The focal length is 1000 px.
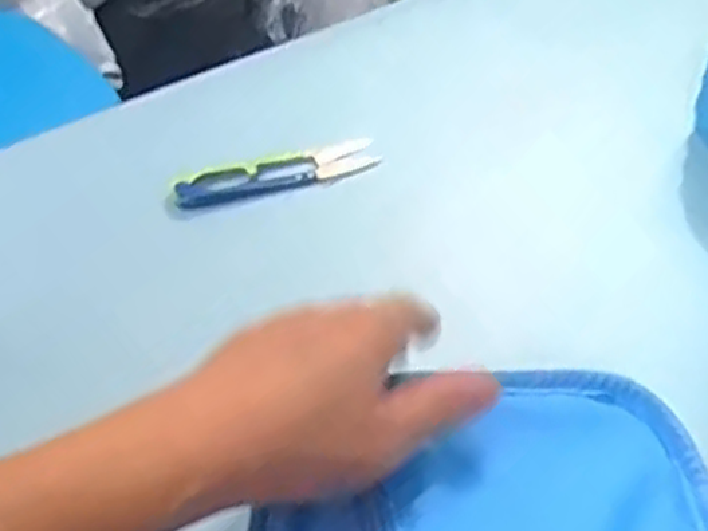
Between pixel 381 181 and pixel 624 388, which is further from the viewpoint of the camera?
pixel 381 181

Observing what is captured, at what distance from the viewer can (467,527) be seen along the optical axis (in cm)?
33.2

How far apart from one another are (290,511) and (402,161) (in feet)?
0.91

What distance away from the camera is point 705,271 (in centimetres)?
53.3

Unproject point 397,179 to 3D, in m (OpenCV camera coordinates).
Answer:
(0.025, -0.049, 0.566)

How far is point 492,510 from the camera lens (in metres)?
0.34

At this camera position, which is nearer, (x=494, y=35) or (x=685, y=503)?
(x=685, y=503)

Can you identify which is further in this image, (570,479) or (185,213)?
(185,213)

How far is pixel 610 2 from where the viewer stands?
72.3cm

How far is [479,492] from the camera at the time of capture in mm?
343

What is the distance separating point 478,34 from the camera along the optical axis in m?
0.66

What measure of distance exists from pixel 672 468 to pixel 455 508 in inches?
3.55

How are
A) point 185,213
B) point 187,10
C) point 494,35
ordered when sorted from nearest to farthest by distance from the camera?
1. point 185,213
2. point 494,35
3. point 187,10

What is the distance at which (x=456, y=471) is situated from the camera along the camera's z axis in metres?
0.35

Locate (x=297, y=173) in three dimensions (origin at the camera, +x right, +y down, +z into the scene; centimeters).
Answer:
(-3.2, -5.1, 55.2)

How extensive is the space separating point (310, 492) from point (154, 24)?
4.287ft

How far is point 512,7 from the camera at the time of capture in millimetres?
693

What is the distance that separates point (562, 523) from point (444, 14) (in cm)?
41.7

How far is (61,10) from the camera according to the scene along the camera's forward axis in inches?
51.56

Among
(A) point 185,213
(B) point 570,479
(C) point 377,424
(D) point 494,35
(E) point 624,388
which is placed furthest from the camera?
(D) point 494,35

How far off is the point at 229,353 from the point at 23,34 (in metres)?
0.86

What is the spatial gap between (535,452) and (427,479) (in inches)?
1.73

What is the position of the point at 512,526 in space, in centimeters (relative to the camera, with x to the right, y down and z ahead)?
(5.3, 8.8, 33.5)
